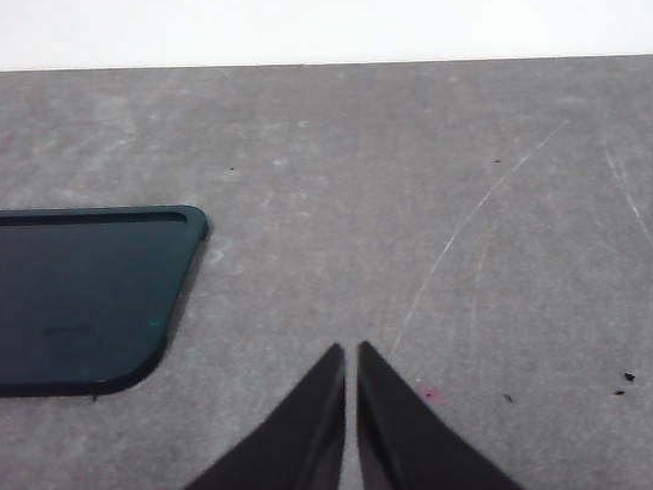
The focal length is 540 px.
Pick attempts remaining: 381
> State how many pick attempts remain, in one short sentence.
There are 381 pick attempts remaining.
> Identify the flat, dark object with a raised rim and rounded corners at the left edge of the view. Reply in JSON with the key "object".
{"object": "tray"}
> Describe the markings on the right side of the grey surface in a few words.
thin, pale scratch lines
> For this image, is the camera closer to the spot at 423,341 or not, when compared with the spot at 449,233? (yes/no)
yes
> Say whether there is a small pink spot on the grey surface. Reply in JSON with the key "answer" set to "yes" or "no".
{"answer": "yes"}
> Which is closer to where the photo was taken from, the spot at 273,23 or the dark tray @ 62,300?
the dark tray @ 62,300
